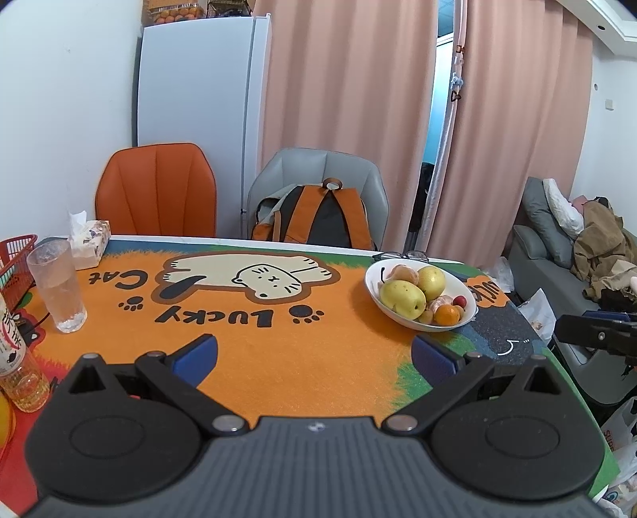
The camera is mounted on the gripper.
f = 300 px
Q1. Depth estimate for the tissue box at pixel (90,241), please. (Unit: centimeters) Just the number.
A1. 47.2

Q2. Find out if the orange chair at pixel (157,191) is farther than 220 centimetres from the camera
A2. no

Q3. For this image, determine the depth of the backpack at pixel (319,217). (Unit: centimeters) Just the number.
A3. 88.7

Q4. Point (444,257) and point (407,131): which of them is farther from the lens?
A4. point (444,257)

Q5. Which is closer to the camera if you compare point (247,47) and point (288,60)?
A5. point (247,47)

Q6. What's the distance from my viewpoint to point (449,252)? (Unit: centimeters) Just the number.
A6. 191.5

Q7. I'd like the distance from the camera to point (144,208). (Unit: centimeters) Just the number.
A7. 98.3

Q8. how far away is point (444,40) from the camera in this shot
(Unit: centimeters) Just the number.
A8. 137.4

